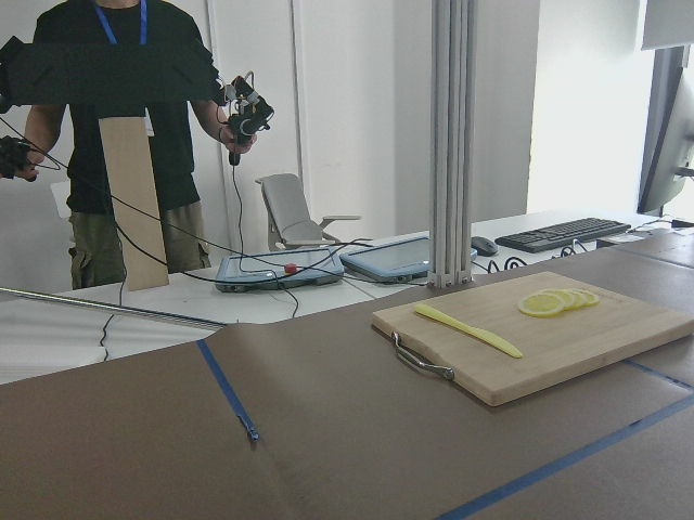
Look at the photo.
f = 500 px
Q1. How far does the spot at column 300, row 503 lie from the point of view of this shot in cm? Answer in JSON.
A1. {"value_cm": 37.5}

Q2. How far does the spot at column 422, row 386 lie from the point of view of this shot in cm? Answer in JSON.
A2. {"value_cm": 52.5}

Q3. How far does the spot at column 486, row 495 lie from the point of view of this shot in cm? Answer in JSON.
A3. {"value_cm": 37.4}

